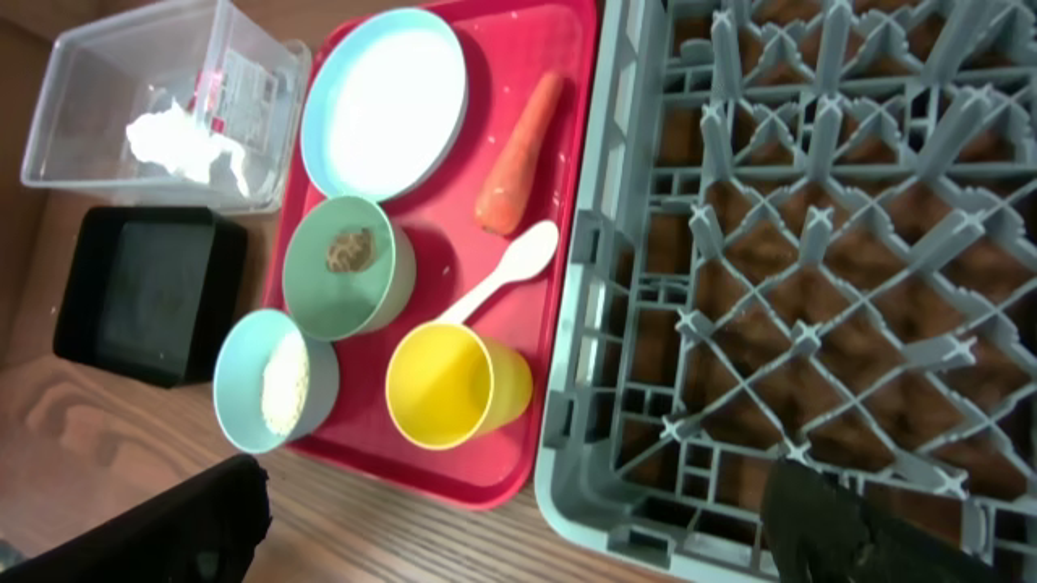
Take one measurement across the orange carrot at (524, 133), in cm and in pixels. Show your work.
True size ≈ 12.6 cm
Opposite edges: (492, 232), (543, 77)
Apparent size = √((543 - 492)² + (232 - 77)²) = 163 px
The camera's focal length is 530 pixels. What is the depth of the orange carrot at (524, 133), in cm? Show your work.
Depth = focal length · true size / apparent size = 530 · 12.6 / 163 = 41.0 cm
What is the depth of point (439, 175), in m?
0.446
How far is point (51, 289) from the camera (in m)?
0.723
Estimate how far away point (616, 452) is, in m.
0.328
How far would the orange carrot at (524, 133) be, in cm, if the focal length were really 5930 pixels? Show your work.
Depth = focal length · true size / apparent size = 5930 · 12.6 / 163 = 458.4 cm
